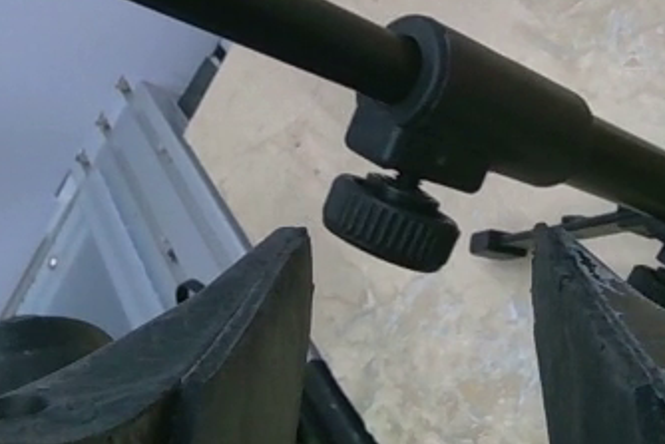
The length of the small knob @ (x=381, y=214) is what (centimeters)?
about 2.1 cm
